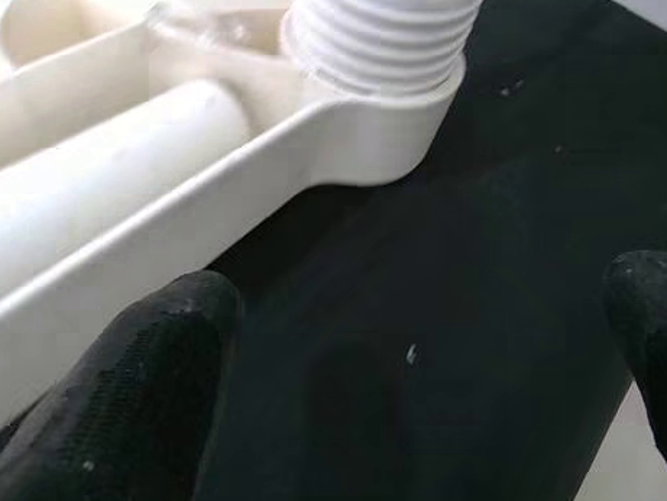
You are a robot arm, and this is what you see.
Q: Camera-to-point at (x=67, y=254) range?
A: 13.6 centimetres.
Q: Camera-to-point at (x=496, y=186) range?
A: 21.3 centimetres.
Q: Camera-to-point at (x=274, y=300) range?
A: 17.6 centimetres.
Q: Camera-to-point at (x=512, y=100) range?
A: 24.2 centimetres.
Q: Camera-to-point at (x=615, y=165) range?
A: 23.0 centimetres.
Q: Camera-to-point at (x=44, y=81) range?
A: 15.2 centimetres.
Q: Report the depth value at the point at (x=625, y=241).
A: 20.7 centimetres.
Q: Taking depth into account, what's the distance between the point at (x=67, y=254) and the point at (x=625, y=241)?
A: 17.9 centimetres.
